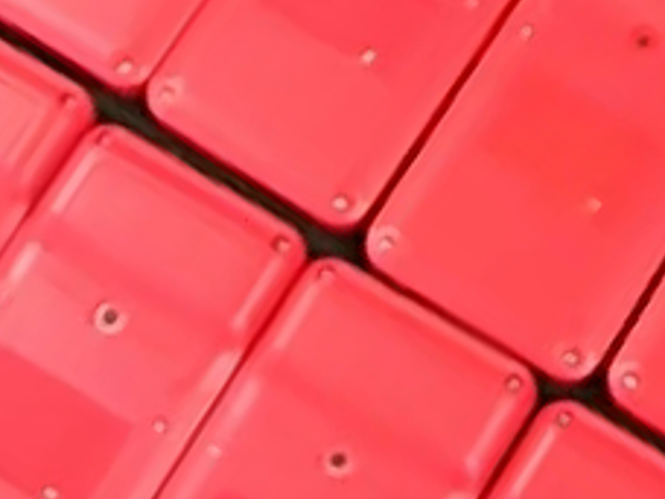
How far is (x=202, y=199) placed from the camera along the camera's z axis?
0.393 metres

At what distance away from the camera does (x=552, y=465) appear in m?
0.369

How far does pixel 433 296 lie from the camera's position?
0.383 metres

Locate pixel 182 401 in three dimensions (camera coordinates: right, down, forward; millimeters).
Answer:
(-34, 35, 383)

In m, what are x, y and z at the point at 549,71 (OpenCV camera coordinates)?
(0.052, -0.043, 0.396)

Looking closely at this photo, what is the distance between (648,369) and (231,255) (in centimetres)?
10.0

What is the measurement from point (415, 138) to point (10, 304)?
0.103 meters

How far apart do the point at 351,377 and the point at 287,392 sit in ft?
0.049

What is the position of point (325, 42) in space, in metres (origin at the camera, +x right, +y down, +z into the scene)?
(-0.002, -0.050, 0.403)

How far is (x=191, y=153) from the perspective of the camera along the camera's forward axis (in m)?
0.400

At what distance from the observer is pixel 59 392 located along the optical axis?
1.263ft

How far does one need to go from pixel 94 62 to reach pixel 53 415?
8.6 centimetres

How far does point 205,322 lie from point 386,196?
51 millimetres

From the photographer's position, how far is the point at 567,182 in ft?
1.271

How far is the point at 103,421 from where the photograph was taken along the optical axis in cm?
38.3

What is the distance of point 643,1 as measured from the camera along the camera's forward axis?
1.308 ft

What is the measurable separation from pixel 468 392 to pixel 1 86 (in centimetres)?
13.4

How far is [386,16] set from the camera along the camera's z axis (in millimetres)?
404
